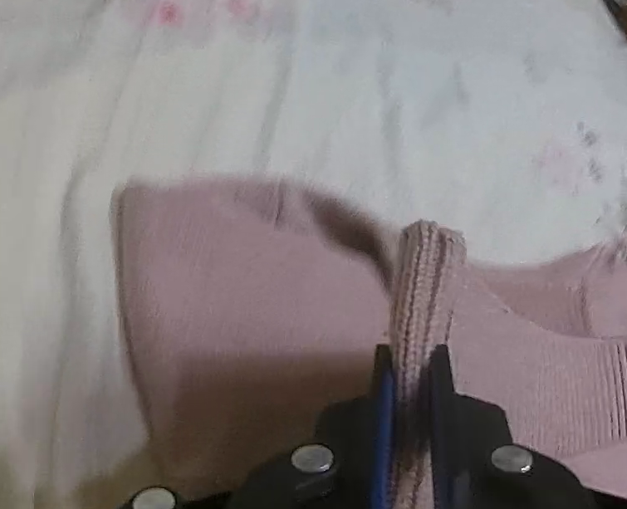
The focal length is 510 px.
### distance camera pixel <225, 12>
357 mm

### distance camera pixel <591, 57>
694 mm

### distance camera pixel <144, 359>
217 mm

